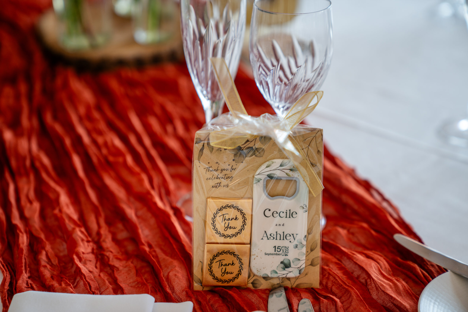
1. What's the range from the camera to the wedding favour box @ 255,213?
approximately 42.3 centimetres
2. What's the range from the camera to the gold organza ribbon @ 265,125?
approximately 41.3 centimetres
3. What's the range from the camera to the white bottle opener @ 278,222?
approximately 42.4 centimetres
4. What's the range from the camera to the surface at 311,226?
approximately 42.9 centimetres
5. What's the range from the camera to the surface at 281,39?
approximately 44.0 centimetres
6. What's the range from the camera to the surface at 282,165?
approximately 41.6 centimetres
